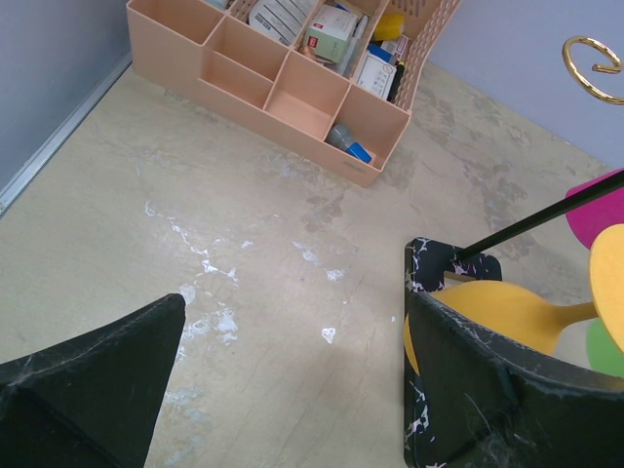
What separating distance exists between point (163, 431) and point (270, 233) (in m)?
0.221

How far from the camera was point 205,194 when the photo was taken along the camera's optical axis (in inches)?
16.82

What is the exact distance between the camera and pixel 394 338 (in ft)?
1.439

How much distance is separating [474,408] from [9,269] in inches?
15.74

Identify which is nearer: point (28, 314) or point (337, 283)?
point (28, 314)

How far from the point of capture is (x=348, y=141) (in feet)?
1.610

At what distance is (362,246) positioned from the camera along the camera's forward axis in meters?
0.472

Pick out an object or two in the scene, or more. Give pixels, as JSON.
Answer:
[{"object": "yellow glass", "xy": [507, 312]}]

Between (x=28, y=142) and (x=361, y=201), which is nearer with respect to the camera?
(x=28, y=142)

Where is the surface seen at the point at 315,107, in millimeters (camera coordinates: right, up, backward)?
(-2, 169, -495)

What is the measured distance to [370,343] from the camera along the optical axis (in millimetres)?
426

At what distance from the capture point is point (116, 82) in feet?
1.454

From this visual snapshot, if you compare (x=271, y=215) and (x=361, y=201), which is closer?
(x=271, y=215)

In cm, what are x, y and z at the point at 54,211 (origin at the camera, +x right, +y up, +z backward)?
(-25.8, 2.6, -36.7)

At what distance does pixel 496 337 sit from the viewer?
97 millimetres

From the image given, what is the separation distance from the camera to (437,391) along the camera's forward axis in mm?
116

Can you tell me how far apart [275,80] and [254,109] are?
0.134 feet

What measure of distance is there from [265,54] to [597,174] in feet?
2.175
